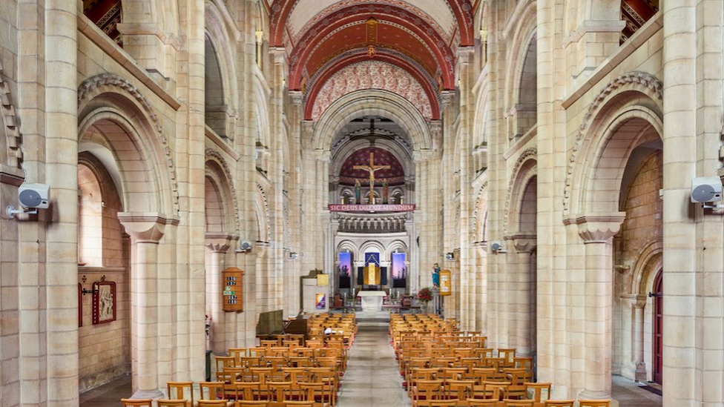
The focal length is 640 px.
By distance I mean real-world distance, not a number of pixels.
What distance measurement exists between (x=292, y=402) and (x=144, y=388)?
379 cm

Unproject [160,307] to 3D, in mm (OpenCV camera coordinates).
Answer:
(-3943, 2033, 12477)

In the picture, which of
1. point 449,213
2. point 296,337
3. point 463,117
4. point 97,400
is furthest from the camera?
point 449,213

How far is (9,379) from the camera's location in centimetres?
725

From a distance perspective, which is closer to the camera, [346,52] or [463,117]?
[463,117]

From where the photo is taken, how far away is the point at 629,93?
9859mm

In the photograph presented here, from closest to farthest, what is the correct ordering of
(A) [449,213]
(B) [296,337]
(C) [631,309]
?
1. (C) [631,309]
2. (B) [296,337]
3. (A) [449,213]

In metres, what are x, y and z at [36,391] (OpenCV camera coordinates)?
(-3.86, 2.23, 7.56)

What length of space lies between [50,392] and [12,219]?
2.17 metres

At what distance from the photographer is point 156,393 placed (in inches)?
468

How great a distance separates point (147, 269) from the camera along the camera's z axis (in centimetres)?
1219

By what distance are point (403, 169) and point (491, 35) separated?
112ft

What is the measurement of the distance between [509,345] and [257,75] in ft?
41.2

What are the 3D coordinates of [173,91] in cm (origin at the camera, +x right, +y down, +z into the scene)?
(-391, -232, 1320)

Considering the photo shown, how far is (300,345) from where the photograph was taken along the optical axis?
20.4 meters

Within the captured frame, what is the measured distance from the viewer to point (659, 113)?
910 centimetres

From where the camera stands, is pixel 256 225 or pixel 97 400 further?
pixel 256 225

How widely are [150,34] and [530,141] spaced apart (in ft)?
30.3

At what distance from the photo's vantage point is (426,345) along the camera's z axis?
17.0m

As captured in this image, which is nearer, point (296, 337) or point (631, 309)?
point (631, 309)

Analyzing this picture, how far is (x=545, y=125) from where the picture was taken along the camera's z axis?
13180 millimetres

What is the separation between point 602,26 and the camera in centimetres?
1180

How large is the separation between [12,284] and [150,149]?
5.02 metres
